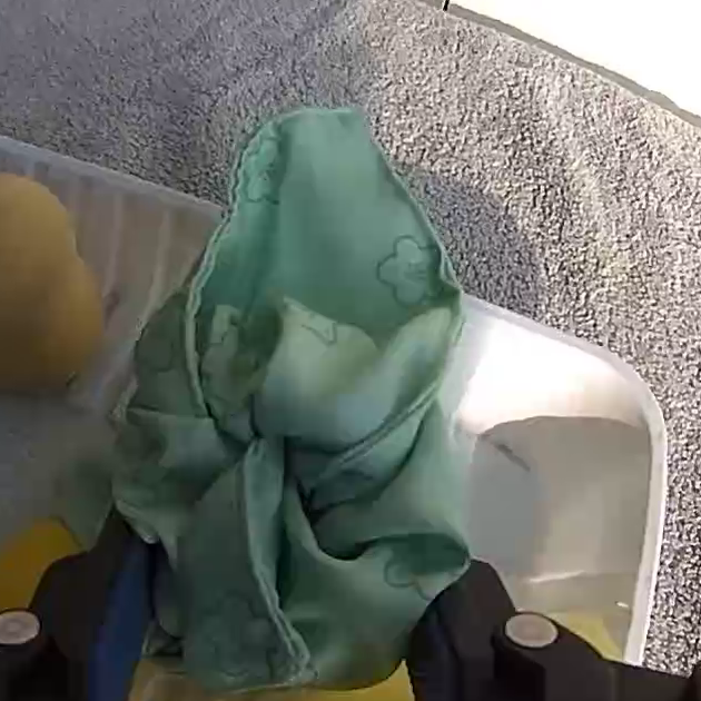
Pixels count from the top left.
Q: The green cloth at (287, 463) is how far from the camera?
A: 9.9 cm
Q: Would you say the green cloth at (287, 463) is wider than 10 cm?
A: no
